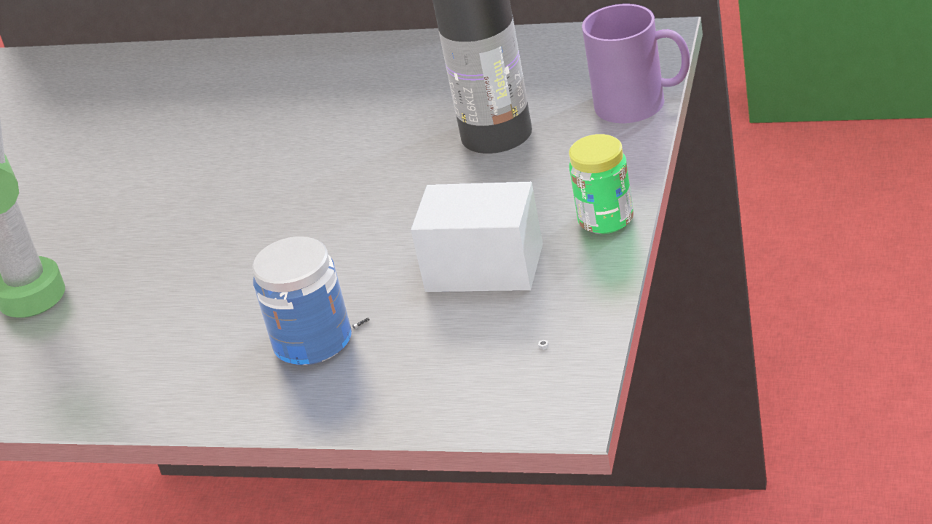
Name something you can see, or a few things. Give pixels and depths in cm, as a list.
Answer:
- jar (301, 300): 186.2 cm

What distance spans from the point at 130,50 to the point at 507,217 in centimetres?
85.2

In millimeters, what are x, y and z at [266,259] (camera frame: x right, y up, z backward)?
(-206, 3, -1887)

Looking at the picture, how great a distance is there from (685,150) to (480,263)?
74.0 centimetres

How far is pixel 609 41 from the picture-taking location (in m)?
2.12

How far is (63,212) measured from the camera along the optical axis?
2243 millimetres

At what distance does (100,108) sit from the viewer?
243.6 centimetres

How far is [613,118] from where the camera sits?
2.19 m

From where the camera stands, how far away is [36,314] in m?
2.07

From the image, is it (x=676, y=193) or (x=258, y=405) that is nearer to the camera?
(x=258, y=405)

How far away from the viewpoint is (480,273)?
76.92 inches

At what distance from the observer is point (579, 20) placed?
2.51 meters

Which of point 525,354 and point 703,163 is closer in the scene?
point 525,354

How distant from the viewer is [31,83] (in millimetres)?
2527

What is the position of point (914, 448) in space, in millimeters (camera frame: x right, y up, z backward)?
(737, -307, -2996)

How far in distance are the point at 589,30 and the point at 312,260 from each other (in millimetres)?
517

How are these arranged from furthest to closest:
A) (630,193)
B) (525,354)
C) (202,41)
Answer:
(202,41) → (630,193) → (525,354)

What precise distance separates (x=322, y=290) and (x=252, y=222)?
31.2 cm
